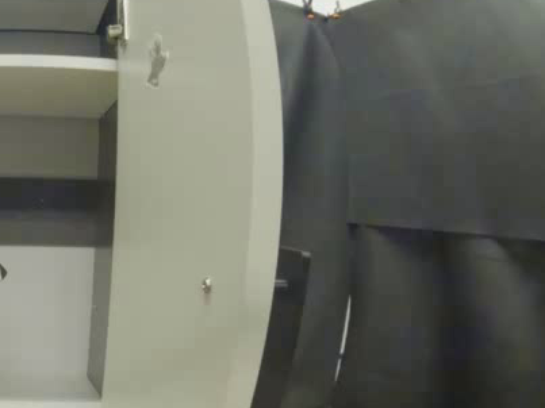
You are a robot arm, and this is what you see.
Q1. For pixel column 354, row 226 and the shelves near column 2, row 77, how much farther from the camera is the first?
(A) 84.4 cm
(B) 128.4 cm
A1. A

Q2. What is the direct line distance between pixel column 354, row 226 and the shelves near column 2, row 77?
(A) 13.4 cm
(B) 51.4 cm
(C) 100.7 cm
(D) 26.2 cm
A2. C

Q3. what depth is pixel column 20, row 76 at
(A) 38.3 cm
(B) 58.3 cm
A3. A

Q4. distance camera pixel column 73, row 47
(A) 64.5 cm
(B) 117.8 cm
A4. A

